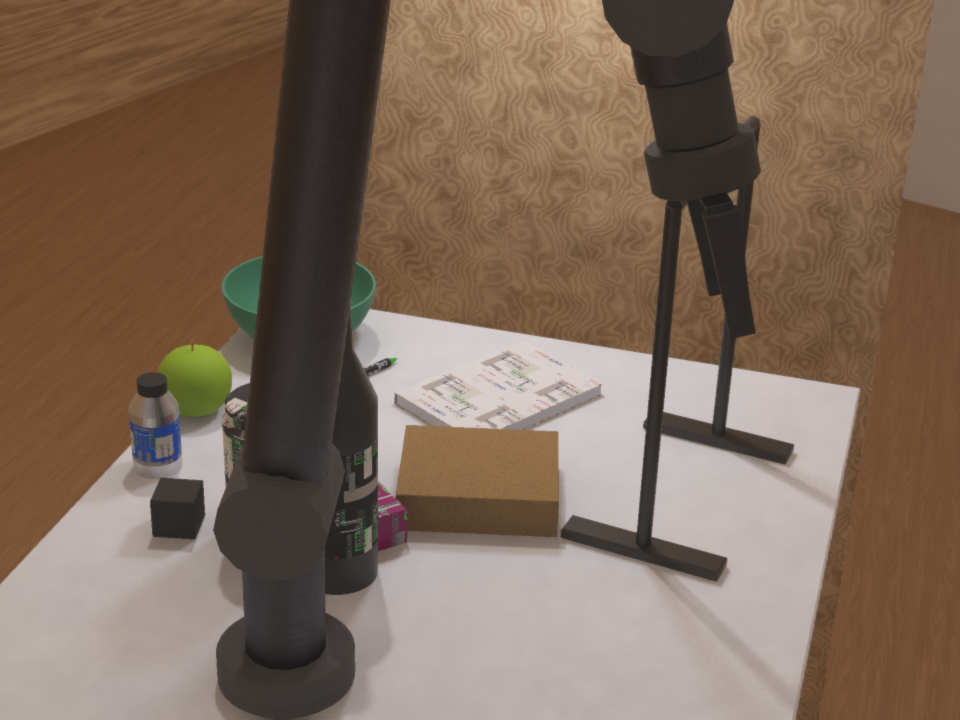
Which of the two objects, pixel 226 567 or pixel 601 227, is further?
pixel 601 227

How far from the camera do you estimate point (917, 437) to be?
3294mm

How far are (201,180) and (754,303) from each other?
2.48 metres

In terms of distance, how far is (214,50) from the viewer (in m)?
5.07

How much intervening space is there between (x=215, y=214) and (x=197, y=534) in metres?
2.60

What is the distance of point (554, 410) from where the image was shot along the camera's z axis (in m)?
1.85

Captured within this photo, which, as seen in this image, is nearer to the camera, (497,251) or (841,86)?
(841,86)

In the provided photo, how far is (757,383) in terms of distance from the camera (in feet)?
6.33

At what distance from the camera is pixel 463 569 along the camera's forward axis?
62.70 inches

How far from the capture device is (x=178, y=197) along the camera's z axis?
13.889 ft

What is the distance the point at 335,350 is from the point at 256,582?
22.1 cm

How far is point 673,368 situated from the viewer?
6.417 feet

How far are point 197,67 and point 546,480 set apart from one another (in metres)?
3.63

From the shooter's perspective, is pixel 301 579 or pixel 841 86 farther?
pixel 841 86

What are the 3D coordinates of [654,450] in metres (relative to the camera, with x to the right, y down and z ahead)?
(0.162, 0.084, 1.562)

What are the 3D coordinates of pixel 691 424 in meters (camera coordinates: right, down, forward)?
(0.229, 0.070, 1.820)

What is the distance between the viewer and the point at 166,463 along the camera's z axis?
5.613ft
